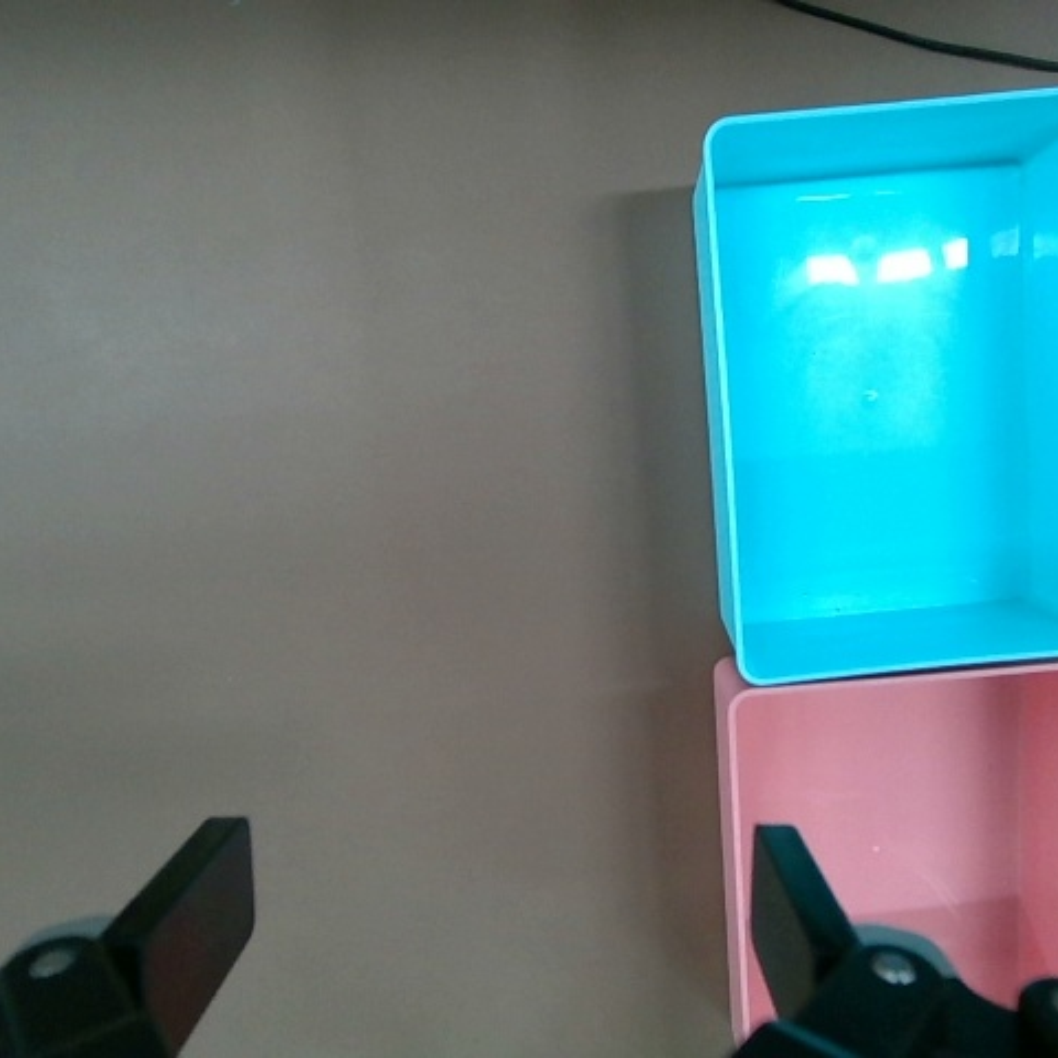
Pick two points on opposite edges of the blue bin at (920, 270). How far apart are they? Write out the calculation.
True size ≈ 32.2 cm
Edge pixels: (913, 101), (952, 664)
Size in pixels = √((952 − 913)² + (664 − 101)²) = 564 px
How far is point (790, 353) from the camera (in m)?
0.577
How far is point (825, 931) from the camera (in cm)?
11.5
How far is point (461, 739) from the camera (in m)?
0.609
